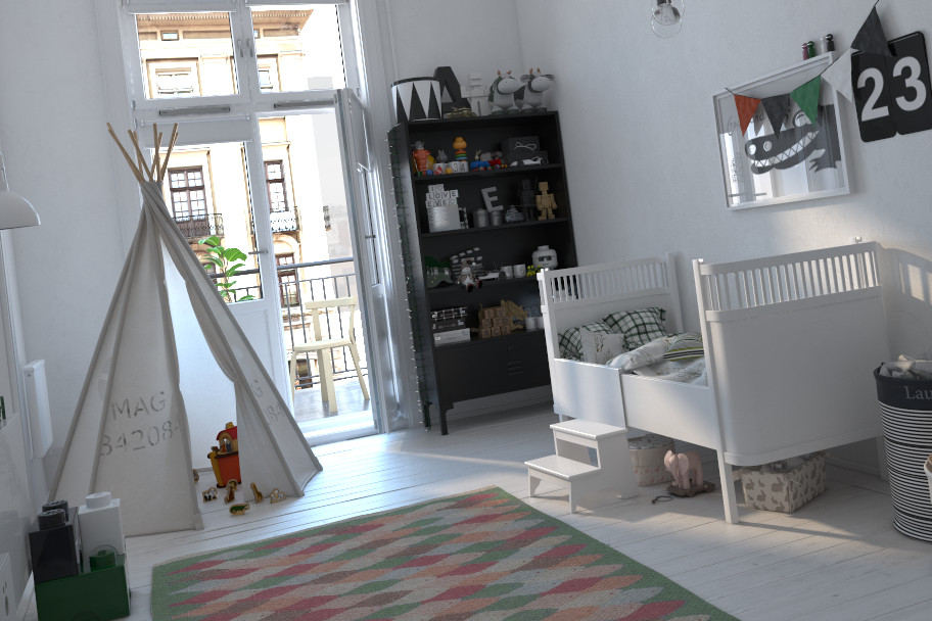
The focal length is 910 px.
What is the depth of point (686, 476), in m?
3.146
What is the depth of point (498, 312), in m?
5.122
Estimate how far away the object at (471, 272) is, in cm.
516.6
